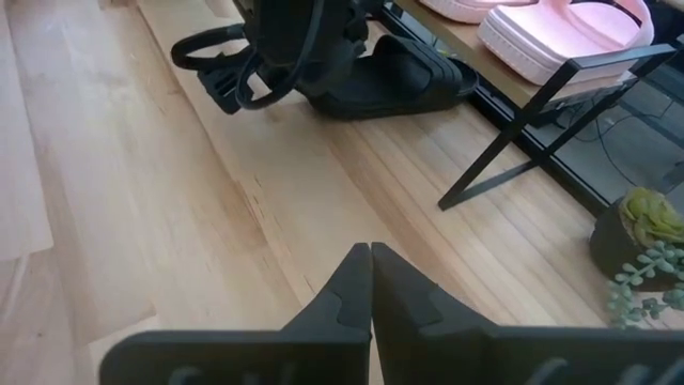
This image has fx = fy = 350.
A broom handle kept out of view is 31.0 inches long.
What depth would a depth sensor at the camera report for the black slide at (406, 79)? [cm] Answer: 45.1
How far from the camera would you say point (153, 33) is? [cm] Answer: 43.1
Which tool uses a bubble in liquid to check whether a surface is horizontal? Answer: A spirit level
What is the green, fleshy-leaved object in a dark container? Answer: It is a potted succulent plant.
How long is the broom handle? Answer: The broom handle is 31.0 inches long.
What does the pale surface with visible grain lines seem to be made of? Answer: Wood or wood-look material
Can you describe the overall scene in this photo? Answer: The view looks down on a light wood-patterned surface with dark gripper jaws at the bottom edge. Black footwear and a dark device with loops sit near the top, while pink footwear rests on a small raised stand. A potted plant is at the right side.
Estimate the distance between the camera and point (549, 48). [cm] Answer: 24.9
